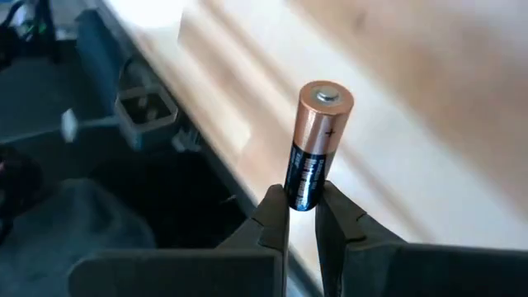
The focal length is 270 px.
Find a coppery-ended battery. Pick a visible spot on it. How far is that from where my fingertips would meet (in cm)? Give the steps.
Where the fingertips would meet: pixel (295, 198), depth ≈ 10.9 cm
Coppery-ended battery: pixel (325, 98), depth ≈ 7.0 cm
Ahead = object depth - fingertip depth = 7.0 - 10.9 = -3.9 cm
Right of the fingertips ≈ 0.4 cm
Down from the fingertips ≈ -3.3 cm
Straight-line distance = sqrt(ahead^2 + right^2 + down^2) = sqrt((-3.9)^2 + 0.4^2 + (-3.3)^2) = 5.1 cm
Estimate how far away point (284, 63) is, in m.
0.16
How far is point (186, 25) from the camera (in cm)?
21.9
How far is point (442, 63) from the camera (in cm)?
10.6
